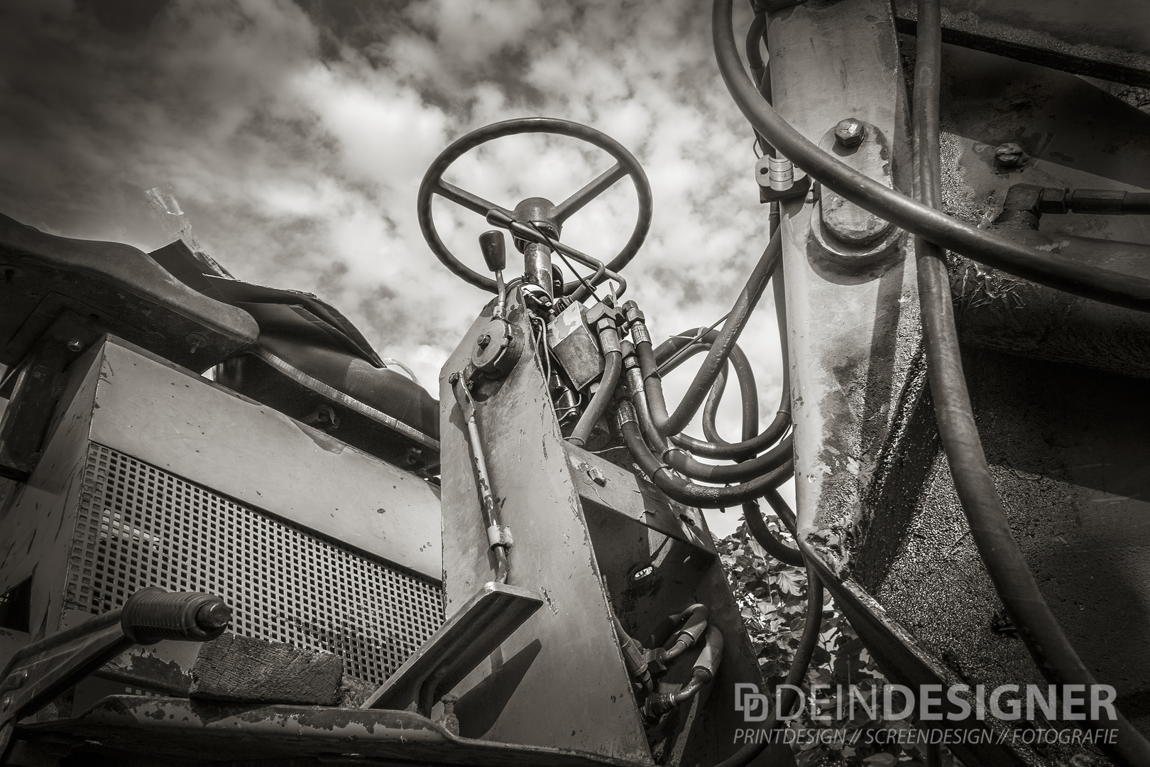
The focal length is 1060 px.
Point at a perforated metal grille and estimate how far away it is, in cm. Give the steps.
Location: (242, 567)
Edges: (79, 512), (431, 633)
Span in pixels = √((431 - 79)² + (633 - 512)²) = 372 px
Physical span ≈ 53.5 cm
Depth = focal length · physical span / span in pixels = 1060 · 53.5 / 372 = 152.4 cm
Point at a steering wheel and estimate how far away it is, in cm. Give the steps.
Location: (535, 202)
Edges: (420, 200), (647, 182)
Span in pixels = √((647 - 420)² + (200 - 182)²) = 228 px
Physical span ≈ 41.1 cm
Depth = focal length · physical span / span in pixels = 1060 · 41.1 / 228 = 191.1 cm
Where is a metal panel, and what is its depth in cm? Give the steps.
Location: (539, 564)
Edges: (478, 319), (571, 746)
Span in pixels = √((571 - 478)² + (746 - 319)²) = 437 px
Physical span ≈ 57.4 cm
Depth = focal length · physical span / span in pixels = 1060 · 57.4 / 437 = 139.2 cm
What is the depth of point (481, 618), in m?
1.267
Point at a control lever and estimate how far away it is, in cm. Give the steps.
Location: (498, 328)
Edges: (493, 376), (496, 229)
Span in pixels = √((496 - 493)² + (376 - 229)²) = 147 px
Physical span ≈ 22.5 cm
Depth = focal length · physical span / span in pixels = 1060 · 22.5 / 147 = 162.2 cm
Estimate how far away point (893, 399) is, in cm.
103.9
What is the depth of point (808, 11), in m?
1.242
